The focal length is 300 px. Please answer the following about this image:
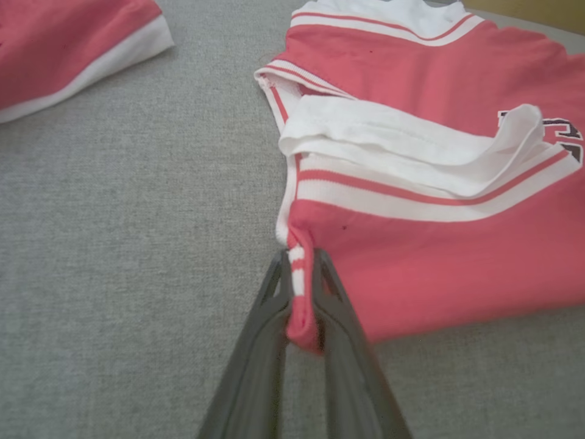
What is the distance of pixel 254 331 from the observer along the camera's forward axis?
7.0 centimetres

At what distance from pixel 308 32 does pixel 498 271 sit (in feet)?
0.622

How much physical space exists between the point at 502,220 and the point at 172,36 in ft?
0.754

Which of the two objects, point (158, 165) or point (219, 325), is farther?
point (158, 165)

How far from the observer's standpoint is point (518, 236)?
13.3 cm

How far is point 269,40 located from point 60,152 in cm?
15.4

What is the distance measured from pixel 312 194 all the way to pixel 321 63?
0.128 meters

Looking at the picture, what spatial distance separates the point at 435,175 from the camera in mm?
141

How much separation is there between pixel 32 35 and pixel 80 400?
16.4cm

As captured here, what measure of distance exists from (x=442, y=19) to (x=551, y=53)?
88 millimetres

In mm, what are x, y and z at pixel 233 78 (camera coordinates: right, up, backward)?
(-36, 86, -184)

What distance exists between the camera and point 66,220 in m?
0.123

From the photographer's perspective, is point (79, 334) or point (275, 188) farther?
point (275, 188)

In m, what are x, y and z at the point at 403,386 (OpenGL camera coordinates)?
(0.043, -0.065, -0.110)

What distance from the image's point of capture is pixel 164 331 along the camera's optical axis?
107 millimetres

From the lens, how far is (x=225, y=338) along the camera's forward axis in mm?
109

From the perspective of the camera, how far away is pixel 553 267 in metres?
0.126

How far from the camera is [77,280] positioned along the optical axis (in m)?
0.112

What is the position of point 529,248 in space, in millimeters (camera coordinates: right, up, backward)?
(109, -13, -131)

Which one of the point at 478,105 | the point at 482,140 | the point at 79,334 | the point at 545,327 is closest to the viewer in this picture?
the point at 79,334

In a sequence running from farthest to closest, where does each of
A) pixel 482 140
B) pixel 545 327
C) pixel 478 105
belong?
pixel 478 105 > pixel 482 140 > pixel 545 327

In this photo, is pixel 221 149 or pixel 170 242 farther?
pixel 221 149

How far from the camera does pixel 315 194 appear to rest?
10.7 centimetres
